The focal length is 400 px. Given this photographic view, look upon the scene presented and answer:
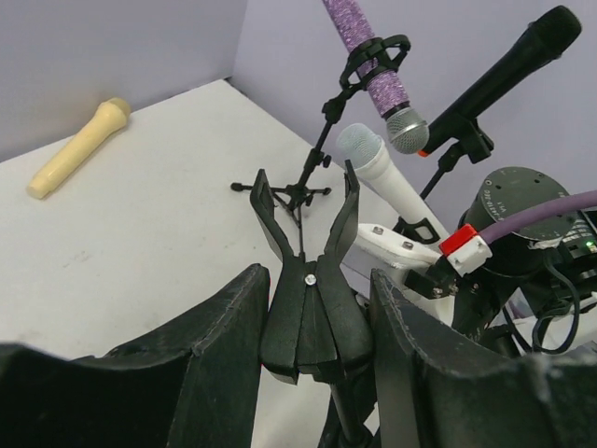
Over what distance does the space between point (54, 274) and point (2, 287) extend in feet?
0.183

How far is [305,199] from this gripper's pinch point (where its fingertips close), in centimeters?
57.8

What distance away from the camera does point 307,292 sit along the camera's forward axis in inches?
5.12

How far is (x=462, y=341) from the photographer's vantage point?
0.078 meters

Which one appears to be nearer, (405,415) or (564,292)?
(405,415)

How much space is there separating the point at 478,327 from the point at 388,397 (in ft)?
0.703

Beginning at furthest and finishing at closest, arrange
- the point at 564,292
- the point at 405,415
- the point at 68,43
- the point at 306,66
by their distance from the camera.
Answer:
the point at 306,66 > the point at 68,43 > the point at 564,292 > the point at 405,415

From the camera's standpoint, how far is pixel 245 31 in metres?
0.916

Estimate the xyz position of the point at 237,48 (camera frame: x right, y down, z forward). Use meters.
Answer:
(-0.139, -0.407, 0.951)

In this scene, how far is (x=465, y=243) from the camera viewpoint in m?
0.198

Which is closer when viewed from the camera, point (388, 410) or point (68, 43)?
point (388, 410)

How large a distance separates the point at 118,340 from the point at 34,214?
23.3 cm

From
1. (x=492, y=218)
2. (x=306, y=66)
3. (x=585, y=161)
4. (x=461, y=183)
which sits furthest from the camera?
(x=306, y=66)

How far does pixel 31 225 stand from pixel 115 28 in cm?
32.9

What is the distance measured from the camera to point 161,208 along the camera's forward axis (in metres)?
0.682

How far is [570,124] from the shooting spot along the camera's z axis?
2.128ft

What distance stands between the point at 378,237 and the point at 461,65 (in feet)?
2.068

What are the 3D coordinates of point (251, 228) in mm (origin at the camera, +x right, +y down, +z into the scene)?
(-80, 7, 712)

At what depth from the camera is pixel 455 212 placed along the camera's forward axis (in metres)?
0.856

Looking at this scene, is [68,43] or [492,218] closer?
[492,218]

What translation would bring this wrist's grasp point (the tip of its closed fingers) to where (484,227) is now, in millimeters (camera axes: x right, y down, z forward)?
(100, -17, 76)

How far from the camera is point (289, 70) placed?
2.975 feet

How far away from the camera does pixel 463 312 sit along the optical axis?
0.257 metres

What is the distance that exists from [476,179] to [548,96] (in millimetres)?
203

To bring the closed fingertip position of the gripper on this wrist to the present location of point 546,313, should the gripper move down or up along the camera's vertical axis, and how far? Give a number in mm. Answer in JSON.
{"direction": "down", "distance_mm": 46}

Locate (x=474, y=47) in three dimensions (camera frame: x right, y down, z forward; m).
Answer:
(0.305, -0.306, 0.674)

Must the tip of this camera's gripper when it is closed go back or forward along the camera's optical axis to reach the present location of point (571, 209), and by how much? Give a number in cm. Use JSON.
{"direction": "forward", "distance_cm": 4.9}
